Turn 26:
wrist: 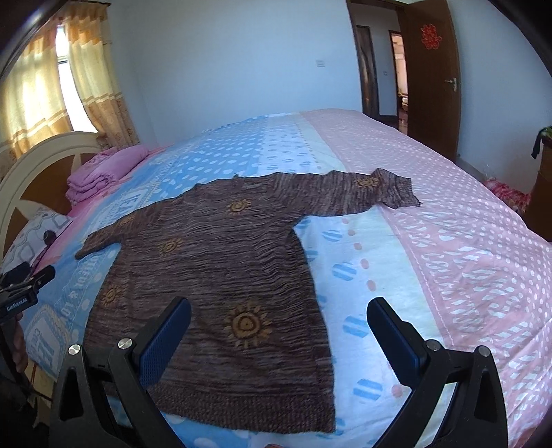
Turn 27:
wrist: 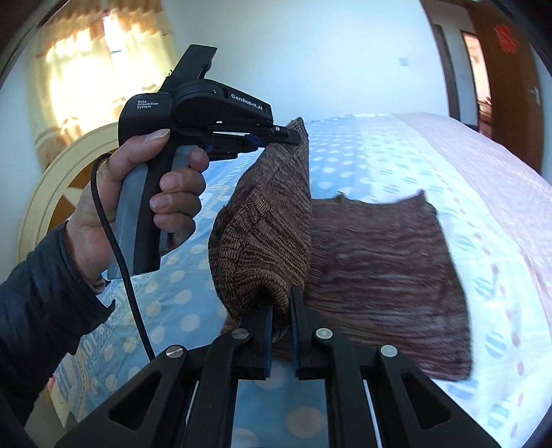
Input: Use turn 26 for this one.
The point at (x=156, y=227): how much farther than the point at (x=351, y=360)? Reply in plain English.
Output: From the camera, the point at (x=156, y=227) is more distant than the point at (x=351, y=360) by 24.7 cm.
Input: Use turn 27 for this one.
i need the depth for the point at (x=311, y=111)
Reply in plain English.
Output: In camera coordinates, the point at (x=311, y=111) has a depth of 162.7 cm.
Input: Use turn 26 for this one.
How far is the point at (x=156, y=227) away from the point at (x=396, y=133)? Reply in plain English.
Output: The segment joining the point at (x=156, y=227) and the point at (x=396, y=133) has a length of 88.1 cm.
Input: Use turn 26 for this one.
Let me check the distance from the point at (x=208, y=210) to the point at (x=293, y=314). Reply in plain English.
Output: The segment joining the point at (x=208, y=210) and the point at (x=293, y=314) has a length of 29.2 cm.
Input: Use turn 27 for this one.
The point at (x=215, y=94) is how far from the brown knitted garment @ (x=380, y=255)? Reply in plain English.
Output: The Euclidean distance from the brown knitted garment @ (x=380, y=255) to the point at (x=215, y=94) measures 20.5 cm.
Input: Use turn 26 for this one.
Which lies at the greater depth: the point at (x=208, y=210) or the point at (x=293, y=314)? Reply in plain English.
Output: Given the point at (x=208, y=210) and the point at (x=293, y=314), the farther one from the lens is the point at (x=208, y=210).
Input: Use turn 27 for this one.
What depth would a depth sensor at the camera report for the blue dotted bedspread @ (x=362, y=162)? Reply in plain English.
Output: The image puts the blue dotted bedspread @ (x=362, y=162) at a depth of 40.5 cm.
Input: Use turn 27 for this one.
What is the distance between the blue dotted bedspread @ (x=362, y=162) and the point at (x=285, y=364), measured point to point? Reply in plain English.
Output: The actual distance between the blue dotted bedspread @ (x=362, y=162) and the point at (x=285, y=364) is close to 40.5 cm.
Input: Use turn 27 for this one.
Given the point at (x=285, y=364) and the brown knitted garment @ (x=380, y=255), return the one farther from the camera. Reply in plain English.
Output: Between the point at (x=285, y=364) and the brown knitted garment @ (x=380, y=255), the greater distance from the camera belongs to the brown knitted garment @ (x=380, y=255).
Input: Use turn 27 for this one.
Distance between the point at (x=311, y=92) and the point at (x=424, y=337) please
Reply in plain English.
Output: The direct distance between the point at (x=311, y=92) and the point at (x=424, y=337) works out to 192.3 cm.
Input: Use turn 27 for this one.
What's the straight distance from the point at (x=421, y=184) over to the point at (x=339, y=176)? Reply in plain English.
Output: The real-world distance between the point at (x=421, y=184) and the point at (x=339, y=176) is approximately 15.7 cm.
